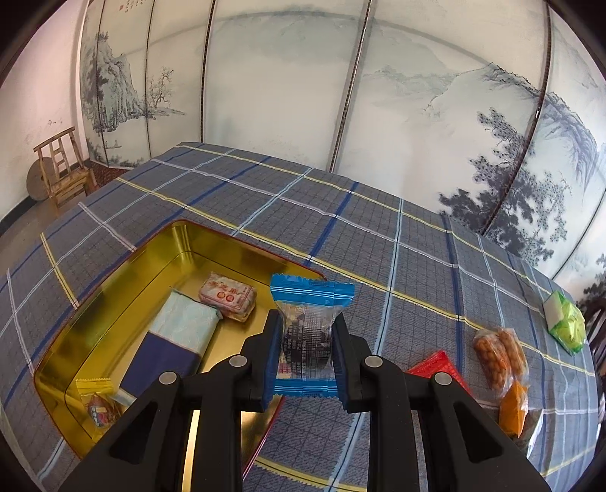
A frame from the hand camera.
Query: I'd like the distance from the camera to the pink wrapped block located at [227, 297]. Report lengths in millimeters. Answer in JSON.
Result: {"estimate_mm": 196}
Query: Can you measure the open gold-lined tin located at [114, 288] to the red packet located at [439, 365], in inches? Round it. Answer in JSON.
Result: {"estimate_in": 13}
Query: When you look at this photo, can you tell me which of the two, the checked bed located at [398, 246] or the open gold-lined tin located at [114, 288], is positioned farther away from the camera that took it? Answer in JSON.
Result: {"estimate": "checked bed"}
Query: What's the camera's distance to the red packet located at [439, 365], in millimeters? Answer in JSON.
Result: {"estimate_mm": 189}
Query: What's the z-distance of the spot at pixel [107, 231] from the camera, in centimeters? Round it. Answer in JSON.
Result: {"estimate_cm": 26}
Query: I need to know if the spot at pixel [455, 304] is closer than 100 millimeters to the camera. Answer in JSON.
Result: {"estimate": false}
